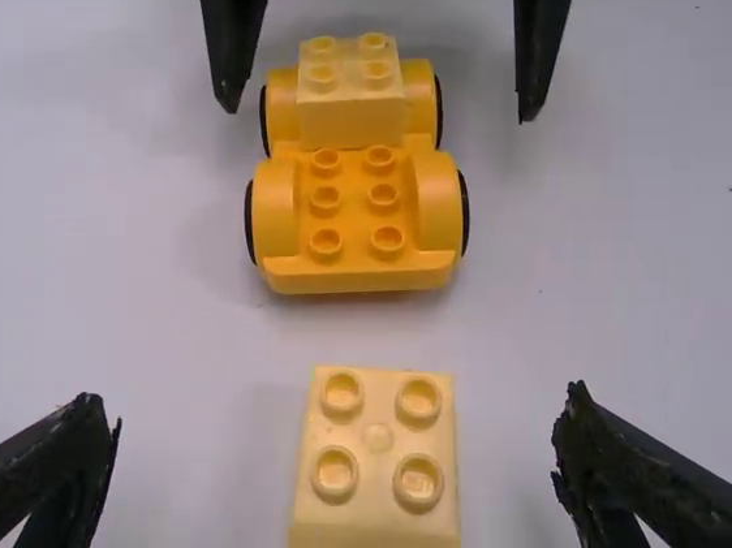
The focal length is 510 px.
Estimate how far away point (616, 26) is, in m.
0.236
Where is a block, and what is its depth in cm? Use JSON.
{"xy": [377, 473], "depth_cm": 10.1}
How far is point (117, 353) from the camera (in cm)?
14.4
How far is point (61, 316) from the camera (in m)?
0.153
